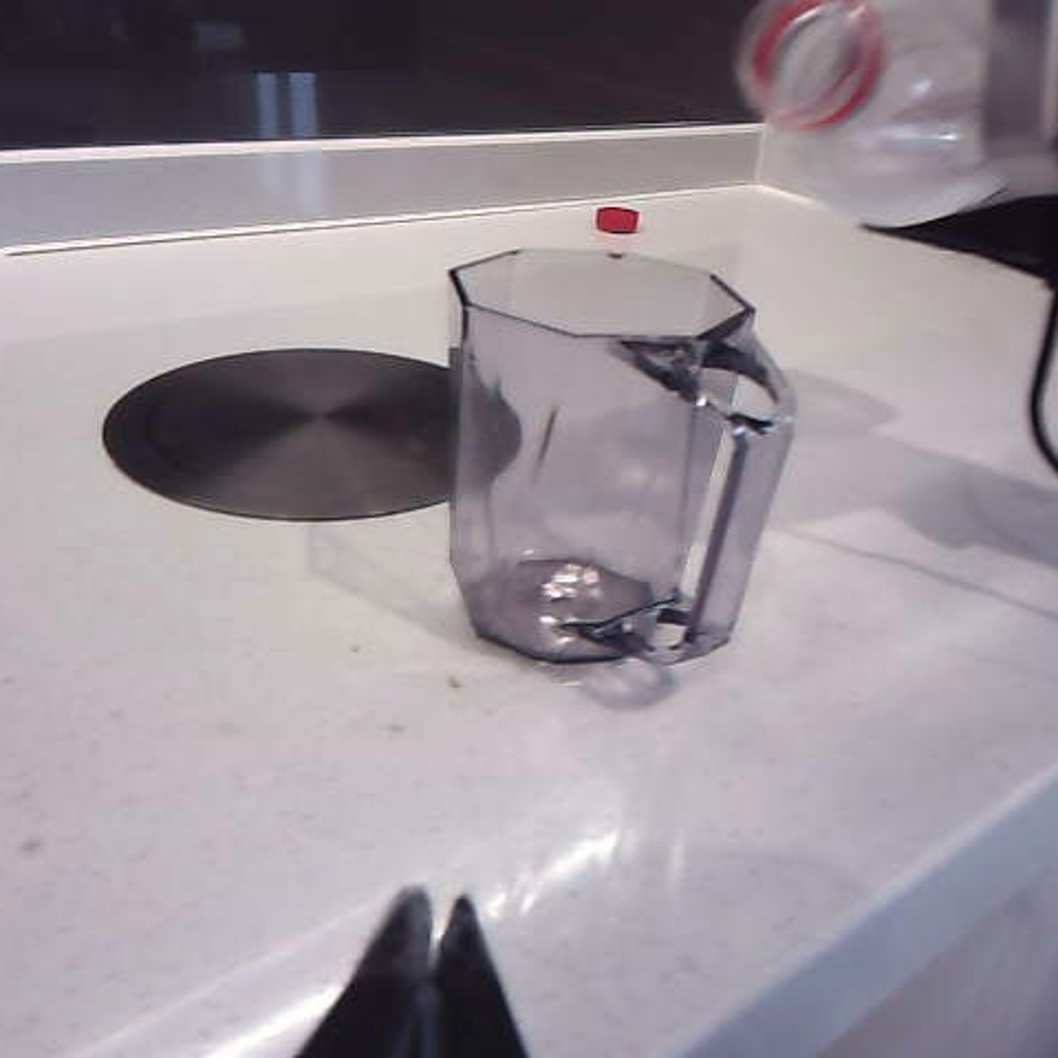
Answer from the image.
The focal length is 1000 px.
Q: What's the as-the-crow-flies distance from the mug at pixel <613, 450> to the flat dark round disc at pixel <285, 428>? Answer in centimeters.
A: Roughly 20.2 cm in a straight line.
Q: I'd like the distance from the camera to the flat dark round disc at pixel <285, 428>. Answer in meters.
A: Its depth is about 0.410 m.
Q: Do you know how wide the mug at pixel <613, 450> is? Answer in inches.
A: Probably around 3.5 in.
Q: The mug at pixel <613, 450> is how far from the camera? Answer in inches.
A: Roughly 9.9 in from the viewpoint.
